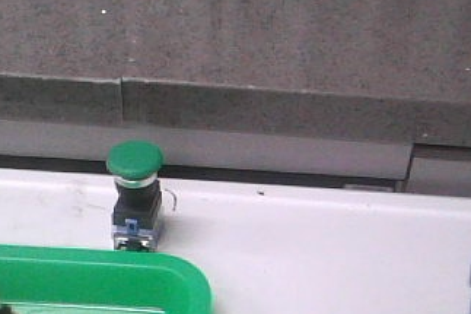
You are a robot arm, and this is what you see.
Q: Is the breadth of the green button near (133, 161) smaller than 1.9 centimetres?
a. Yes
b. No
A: b. No
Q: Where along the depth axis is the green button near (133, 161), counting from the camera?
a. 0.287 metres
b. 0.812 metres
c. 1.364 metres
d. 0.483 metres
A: d. 0.483 metres
